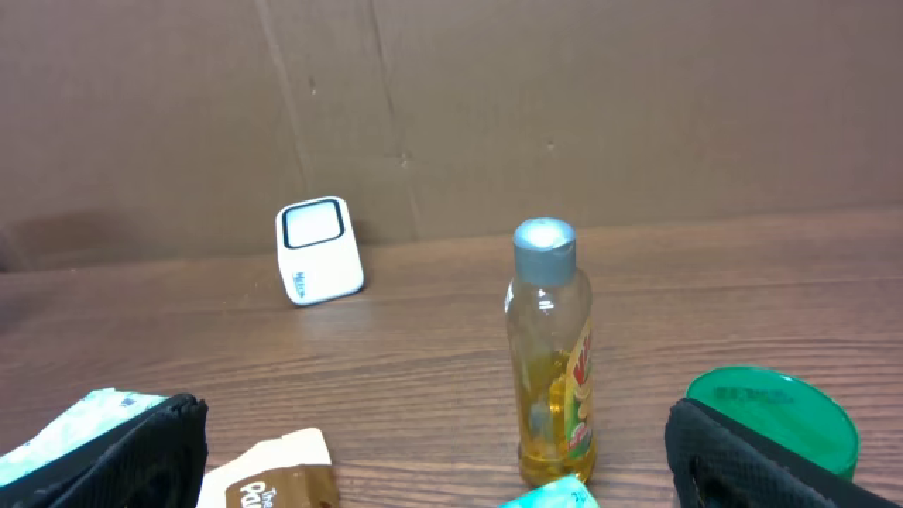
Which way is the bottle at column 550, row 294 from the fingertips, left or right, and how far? right: 2.0in
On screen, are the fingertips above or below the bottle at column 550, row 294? below
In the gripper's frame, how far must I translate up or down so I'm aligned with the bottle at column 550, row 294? down: 1.7in
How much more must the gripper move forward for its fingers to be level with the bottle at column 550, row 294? 5.0in
